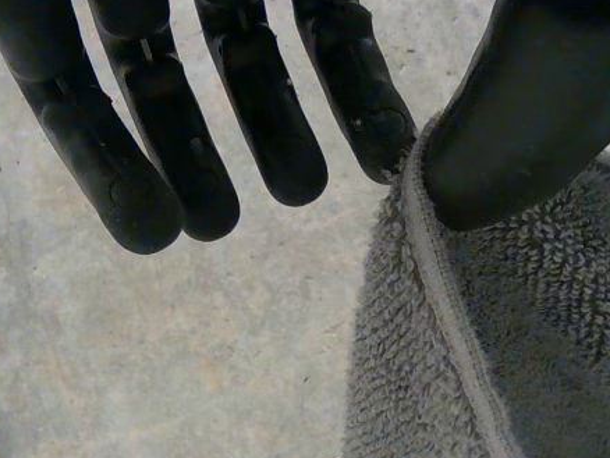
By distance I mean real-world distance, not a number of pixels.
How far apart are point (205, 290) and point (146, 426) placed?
0.171m

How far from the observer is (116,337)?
0.630 metres

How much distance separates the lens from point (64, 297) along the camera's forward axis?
2.056 ft

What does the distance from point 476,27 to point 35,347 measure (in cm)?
67.6

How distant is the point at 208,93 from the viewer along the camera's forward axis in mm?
670

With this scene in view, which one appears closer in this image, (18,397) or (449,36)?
(18,397)

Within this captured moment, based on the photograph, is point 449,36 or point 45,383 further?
point 449,36

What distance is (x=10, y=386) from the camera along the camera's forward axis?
61.1 cm

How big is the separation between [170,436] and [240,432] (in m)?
0.081

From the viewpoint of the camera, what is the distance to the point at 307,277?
2.176 feet

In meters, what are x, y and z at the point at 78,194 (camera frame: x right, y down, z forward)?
(-0.266, -0.041, 0.640)

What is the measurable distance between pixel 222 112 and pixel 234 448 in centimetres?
40.4

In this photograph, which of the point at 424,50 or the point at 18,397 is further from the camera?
the point at 424,50

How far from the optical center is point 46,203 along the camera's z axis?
2.080ft

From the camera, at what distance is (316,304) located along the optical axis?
66.2 cm

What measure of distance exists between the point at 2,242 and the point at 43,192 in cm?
7.4

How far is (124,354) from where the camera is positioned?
629mm

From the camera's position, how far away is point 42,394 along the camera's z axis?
2.014ft

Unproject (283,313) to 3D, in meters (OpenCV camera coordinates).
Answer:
(-0.026, 0.102, 0.656)

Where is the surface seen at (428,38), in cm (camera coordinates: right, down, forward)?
(15.9, -24.7, 71.3)

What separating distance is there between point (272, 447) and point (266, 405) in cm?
5.0
